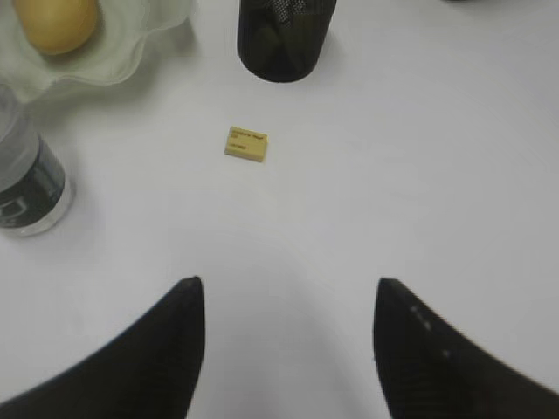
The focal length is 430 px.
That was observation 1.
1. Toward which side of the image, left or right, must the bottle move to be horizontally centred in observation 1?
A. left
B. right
B
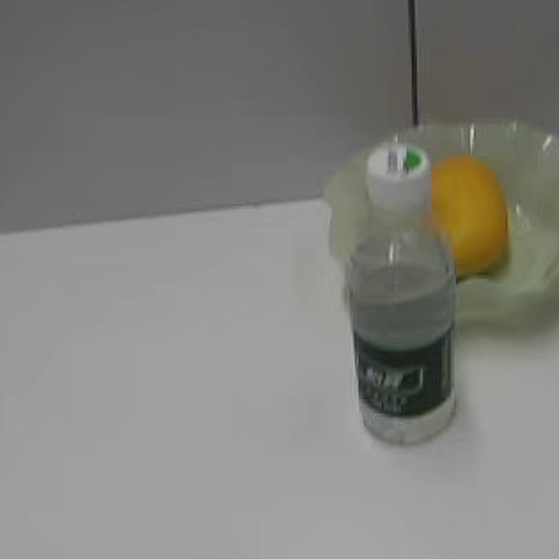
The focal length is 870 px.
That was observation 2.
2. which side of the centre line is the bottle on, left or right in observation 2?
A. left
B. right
B
